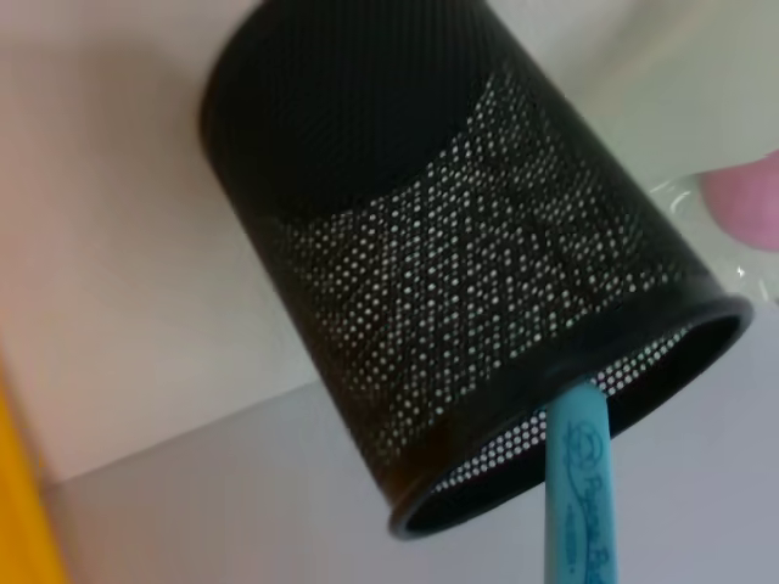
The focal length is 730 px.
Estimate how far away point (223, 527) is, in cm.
29.1
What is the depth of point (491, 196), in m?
0.134
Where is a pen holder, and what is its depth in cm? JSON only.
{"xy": [475, 293], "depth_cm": 12.5}
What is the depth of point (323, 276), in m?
0.144
